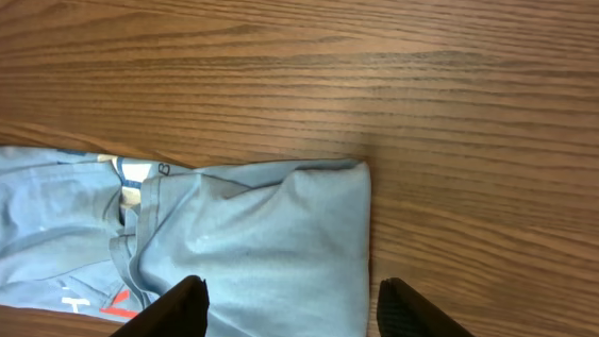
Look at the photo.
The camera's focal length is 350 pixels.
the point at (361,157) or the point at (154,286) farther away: the point at (154,286)
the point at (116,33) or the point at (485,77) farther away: the point at (116,33)
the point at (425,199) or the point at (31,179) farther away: the point at (31,179)
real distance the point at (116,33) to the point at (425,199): 11.9 inches
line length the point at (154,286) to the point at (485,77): 13.6 inches
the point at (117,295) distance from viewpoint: 13.3 inches
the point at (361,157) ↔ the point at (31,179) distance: 12.4 inches
